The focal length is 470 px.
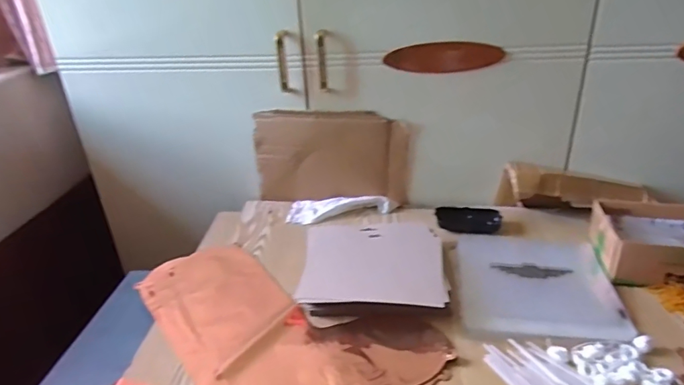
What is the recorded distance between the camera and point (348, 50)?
78.5cm

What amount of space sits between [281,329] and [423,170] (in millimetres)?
407

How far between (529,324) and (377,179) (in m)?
0.378

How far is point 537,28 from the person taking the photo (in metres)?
0.799

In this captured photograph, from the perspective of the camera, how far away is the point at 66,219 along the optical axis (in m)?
1.378

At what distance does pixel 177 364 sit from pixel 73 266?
0.981 metres

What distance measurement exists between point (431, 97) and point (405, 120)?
2.37 inches

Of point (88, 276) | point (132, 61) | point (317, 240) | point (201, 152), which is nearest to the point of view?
point (317, 240)

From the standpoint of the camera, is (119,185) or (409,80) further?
(119,185)

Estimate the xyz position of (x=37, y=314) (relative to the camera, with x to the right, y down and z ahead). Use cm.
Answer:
(-78.0, 31.3, 120.9)

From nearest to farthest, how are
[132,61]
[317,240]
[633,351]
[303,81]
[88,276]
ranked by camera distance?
1. [633,351]
2. [317,240]
3. [303,81]
4. [132,61]
5. [88,276]

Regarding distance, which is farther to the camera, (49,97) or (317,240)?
(49,97)

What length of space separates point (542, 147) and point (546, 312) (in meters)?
0.324

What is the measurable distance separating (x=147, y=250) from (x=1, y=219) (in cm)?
30.7

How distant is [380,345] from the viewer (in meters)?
0.584

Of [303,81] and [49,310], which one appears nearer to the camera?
[303,81]

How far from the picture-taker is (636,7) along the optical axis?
1.024m

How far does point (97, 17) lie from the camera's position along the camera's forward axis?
87.3 cm

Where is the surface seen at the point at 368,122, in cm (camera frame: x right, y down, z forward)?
(4.6, -12.3, 83.7)

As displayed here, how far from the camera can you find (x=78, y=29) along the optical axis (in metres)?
0.870

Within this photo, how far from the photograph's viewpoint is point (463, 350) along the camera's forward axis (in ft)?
1.899

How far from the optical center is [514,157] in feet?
2.782

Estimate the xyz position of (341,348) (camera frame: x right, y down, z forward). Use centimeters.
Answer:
(-0.1, 19.3, 58.5)
